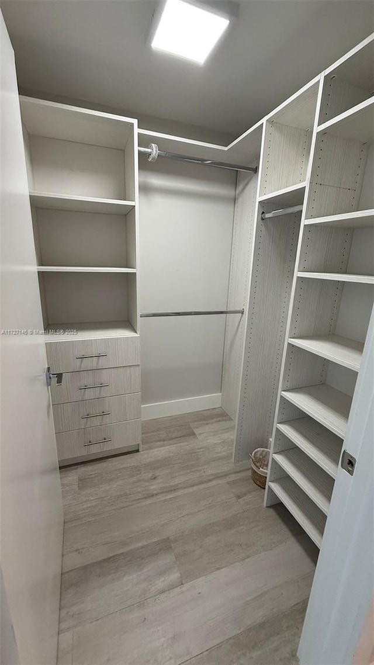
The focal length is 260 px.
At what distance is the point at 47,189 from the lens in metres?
1.82

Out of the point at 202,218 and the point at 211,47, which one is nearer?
the point at 211,47

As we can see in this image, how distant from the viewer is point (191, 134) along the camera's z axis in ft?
6.71

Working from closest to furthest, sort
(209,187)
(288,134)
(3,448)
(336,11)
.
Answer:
(3,448) < (336,11) < (288,134) < (209,187)

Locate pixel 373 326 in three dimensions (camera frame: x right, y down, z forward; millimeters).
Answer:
(457, -15, 650)

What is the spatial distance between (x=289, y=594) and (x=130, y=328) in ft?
5.68

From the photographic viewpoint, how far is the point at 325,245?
1.29m

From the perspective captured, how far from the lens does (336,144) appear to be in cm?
118

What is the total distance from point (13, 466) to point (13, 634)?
292 millimetres

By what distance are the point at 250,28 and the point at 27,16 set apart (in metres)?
0.98

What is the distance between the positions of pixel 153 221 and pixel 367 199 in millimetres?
1440

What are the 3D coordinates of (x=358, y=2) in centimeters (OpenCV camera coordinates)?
(68, -130, 104)

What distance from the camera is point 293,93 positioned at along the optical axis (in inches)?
65.1

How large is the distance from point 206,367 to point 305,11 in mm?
2295

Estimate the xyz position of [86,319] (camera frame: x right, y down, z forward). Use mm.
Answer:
(-808, -101, 2121)

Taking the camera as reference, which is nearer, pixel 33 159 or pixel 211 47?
pixel 211 47

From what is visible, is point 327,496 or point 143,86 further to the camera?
point 143,86

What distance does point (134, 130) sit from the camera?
5.24ft

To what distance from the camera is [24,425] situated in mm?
721

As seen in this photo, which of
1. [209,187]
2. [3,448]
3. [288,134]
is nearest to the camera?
[3,448]

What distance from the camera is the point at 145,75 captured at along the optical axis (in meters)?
1.48

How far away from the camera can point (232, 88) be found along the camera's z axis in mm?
1580

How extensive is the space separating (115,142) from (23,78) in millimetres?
569
